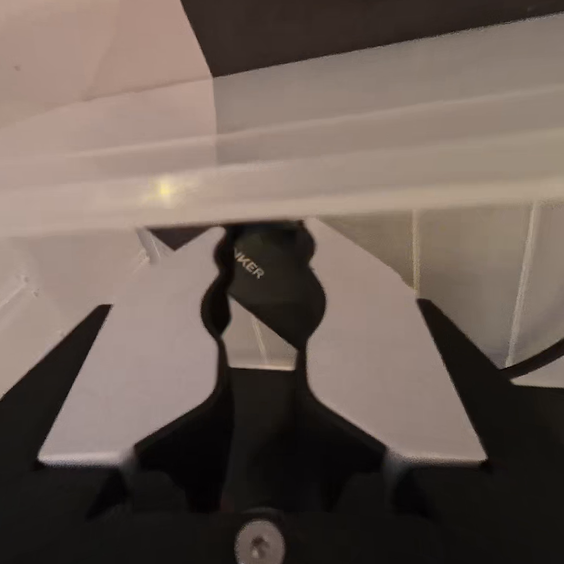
[INFO] nearest to cam (the surface at 176,63|the black hub seen at 268,283): The surface at 176,63
[INFO] the surface at 541,137 observed depth: 1.8 inches
[INFO] depth to the surface at 223,504: 6.0 inches
[INFO] Euclidean distance the black hub seen at 268,283 to the surface at 184,431: 3.4 inches
[INFO] nearer item, the surface at 184,431 vs the surface at 214,299: The surface at 184,431
